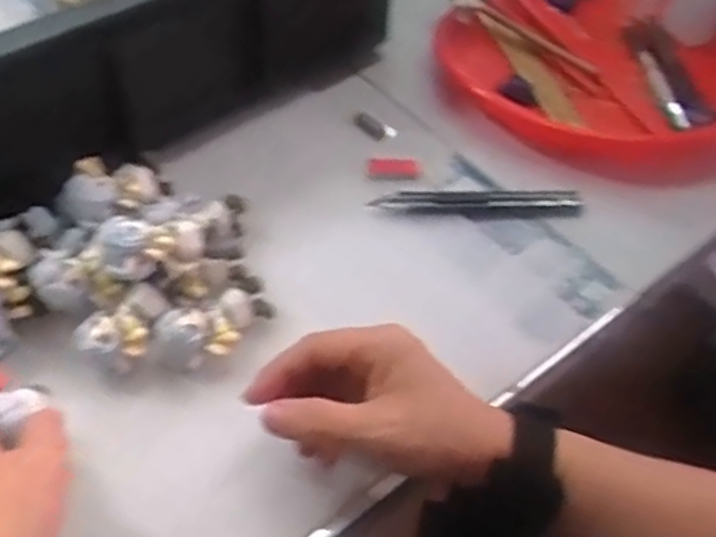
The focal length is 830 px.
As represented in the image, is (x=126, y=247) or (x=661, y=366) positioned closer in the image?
(x=126, y=247)

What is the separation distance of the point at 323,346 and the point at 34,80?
0.750 ft

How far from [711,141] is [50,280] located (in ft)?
1.422

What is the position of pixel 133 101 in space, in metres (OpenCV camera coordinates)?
(-0.137, -0.102, 0.507)

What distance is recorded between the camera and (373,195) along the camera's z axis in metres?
0.540

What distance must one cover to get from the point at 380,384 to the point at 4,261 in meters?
0.203

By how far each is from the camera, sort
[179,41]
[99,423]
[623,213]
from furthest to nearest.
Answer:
[623,213] > [179,41] > [99,423]

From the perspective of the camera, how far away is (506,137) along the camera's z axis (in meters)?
0.583

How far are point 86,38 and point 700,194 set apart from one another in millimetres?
411

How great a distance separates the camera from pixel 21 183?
1.594ft

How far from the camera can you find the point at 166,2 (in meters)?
0.473

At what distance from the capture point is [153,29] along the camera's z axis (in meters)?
0.482

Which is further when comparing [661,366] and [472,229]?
[661,366]

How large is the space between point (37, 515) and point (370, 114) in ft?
1.219

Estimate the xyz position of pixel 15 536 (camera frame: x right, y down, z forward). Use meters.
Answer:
(-0.116, 0.091, 0.288)

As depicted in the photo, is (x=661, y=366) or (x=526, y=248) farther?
(x=661, y=366)

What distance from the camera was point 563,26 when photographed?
25.50 inches

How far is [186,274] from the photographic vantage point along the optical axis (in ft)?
1.518

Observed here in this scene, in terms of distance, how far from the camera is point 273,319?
47.6 centimetres

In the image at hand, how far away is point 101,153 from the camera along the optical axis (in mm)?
510

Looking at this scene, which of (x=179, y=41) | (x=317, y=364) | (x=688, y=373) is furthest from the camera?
(x=688, y=373)

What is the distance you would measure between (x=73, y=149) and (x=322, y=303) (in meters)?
0.175

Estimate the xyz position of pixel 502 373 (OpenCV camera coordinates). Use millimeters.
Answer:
(82, 59, 473)
